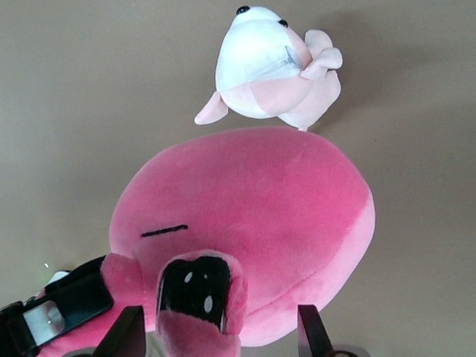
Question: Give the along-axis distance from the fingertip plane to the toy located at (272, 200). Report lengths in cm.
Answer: The toy located at (272, 200): 3.0 centimetres.

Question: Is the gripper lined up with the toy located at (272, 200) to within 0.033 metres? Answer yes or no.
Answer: No.

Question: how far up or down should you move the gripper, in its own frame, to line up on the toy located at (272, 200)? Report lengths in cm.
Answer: The up/down offset of the toy located at (272, 200) from the tool axis, in the gripper frame, is 4.7 centimetres up.

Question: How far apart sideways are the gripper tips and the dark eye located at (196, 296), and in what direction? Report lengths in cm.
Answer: 1.0 centimetres to the left to line up with the dark eye located at (196, 296).

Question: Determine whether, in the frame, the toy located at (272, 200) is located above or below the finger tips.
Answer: In the frame, the toy located at (272, 200) is above the finger tips.

